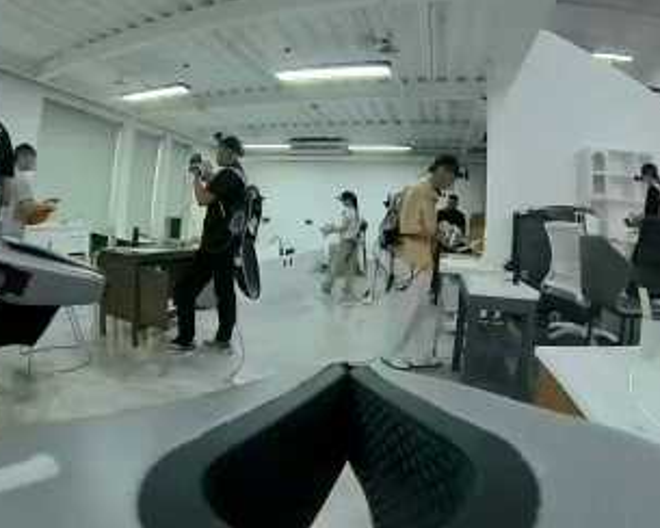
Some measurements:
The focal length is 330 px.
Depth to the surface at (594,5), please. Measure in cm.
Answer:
I'd estimate 417.1 cm.
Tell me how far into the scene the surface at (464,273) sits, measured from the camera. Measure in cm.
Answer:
I'd say 235.8 cm.
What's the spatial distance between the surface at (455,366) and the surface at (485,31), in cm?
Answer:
The distance is about 282.8 cm.
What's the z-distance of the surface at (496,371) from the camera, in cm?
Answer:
That's 202.7 cm.
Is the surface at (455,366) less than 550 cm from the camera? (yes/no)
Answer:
Yes
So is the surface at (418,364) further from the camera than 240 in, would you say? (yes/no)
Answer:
No
